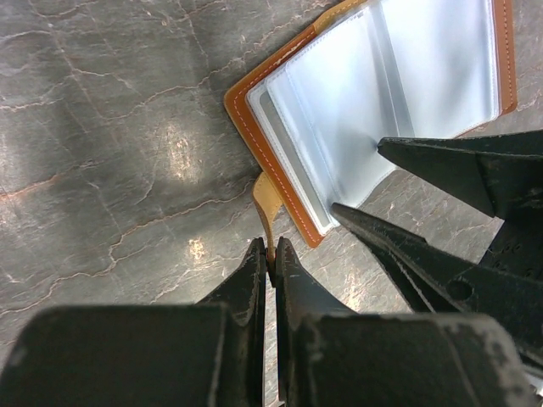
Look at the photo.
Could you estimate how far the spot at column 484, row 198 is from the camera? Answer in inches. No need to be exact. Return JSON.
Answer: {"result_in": 7}
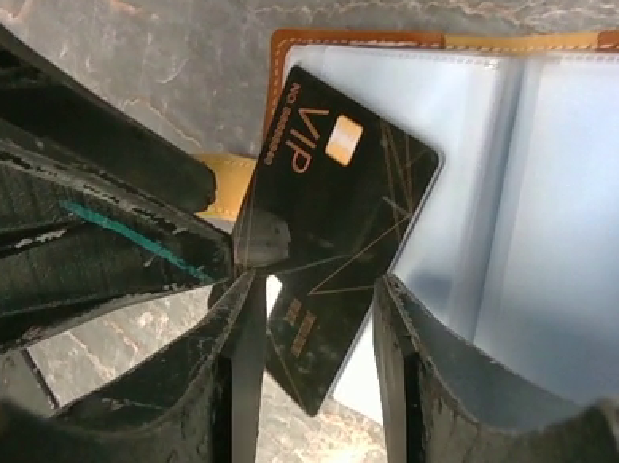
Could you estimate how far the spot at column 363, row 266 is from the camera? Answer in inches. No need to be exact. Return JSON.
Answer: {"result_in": 6}
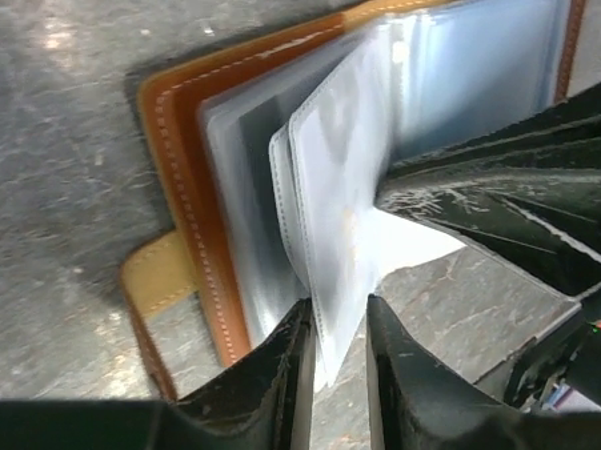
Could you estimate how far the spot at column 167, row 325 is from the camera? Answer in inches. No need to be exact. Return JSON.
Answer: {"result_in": 6}
